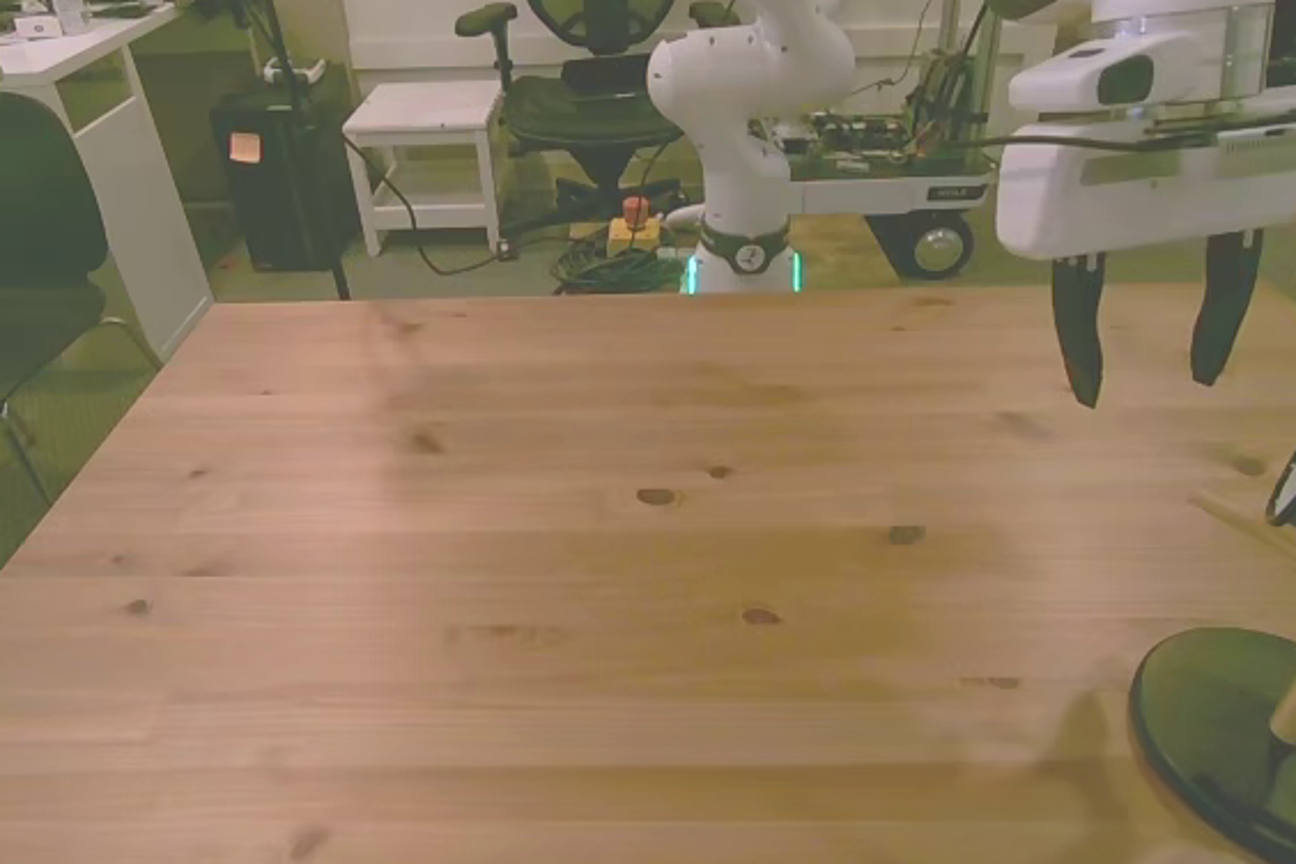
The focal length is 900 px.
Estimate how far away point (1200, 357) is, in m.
0.575
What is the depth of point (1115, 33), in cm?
49.9
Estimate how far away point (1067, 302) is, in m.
0.546
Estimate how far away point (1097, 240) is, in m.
0.515
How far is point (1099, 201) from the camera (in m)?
0.508
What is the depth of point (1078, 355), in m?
0.551
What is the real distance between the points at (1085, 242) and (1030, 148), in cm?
6.3
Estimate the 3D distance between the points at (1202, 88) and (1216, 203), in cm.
8.0
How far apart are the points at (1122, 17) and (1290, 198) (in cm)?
15.7
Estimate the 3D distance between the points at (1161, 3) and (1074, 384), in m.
0.222
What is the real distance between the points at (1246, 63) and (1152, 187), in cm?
7.4
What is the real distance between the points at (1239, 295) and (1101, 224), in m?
0.120
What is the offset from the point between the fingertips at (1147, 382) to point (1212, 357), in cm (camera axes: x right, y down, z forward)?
3.9, -1.6, -0.3
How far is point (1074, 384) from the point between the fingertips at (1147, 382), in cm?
4.9
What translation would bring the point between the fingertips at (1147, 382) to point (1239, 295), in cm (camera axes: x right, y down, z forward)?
4.6, -5.4, -1.7
